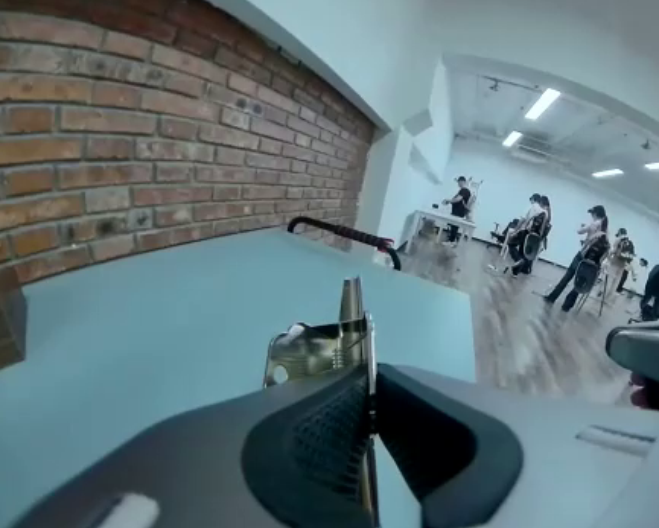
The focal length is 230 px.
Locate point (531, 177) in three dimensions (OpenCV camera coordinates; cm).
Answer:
(470.5, -205.3, 391.4)

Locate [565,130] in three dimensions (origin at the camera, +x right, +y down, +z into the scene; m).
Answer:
(4.518, -2.652, 2.630)

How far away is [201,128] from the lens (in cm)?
56.0

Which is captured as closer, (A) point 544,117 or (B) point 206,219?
(B) point 206,219

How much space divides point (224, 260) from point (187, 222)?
18.0cm

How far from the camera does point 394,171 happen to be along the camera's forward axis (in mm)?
1562

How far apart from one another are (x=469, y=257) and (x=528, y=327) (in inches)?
95.35

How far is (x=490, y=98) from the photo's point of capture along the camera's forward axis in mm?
2839

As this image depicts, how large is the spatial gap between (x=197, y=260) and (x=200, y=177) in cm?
24.9

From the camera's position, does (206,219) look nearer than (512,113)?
Yes

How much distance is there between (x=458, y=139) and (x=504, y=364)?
5.24 meters

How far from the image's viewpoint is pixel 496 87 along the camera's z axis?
2238 mm

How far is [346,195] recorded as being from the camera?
1.46 m

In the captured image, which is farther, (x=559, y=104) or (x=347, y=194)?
(x=559, y=104)

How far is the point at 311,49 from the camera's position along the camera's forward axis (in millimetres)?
577

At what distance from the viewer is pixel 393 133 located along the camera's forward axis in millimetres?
1420

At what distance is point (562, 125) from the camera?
254.5 centimetres

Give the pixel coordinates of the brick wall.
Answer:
(114,152)
